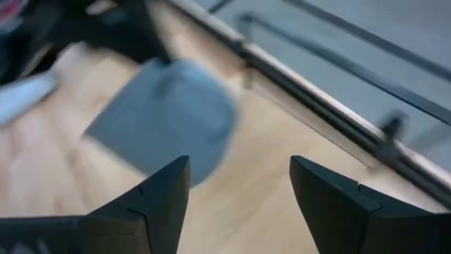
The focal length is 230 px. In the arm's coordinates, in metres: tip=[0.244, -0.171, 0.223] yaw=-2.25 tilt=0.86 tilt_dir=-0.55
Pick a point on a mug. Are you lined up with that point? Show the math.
Mug: at (167, 121)
Where the gripper would land if lowered vertically: (257, 214)
Error right in the picture ≈ -0.052 m
Error up in the picture ≈ 0.039 m
Picture right, in the arm's axes = (cos(yaw), sin(yaw)) = (cos(-2.25), sin(-2.25)) = (-0.628, -0.778)
Picture up, in the arm's axes = (-sin(yaw), cos(yaw)) = (0.778, -0.628)
Move = error right × picture right + error up × picture up = -0.052 × (-0.628, -0.778) + 0.039 × (0.778, -0.628) = (0.063, 0.016) m
Target = tip + move = (0.244, -0.171) + (0.063, 0.016) = (0.307, -0.155) m
Distance to move = √(0.063² + 0.016²) = 0.065 m
Lined up (within 0.02 m)? 0.065 ≥ 0.02, so no
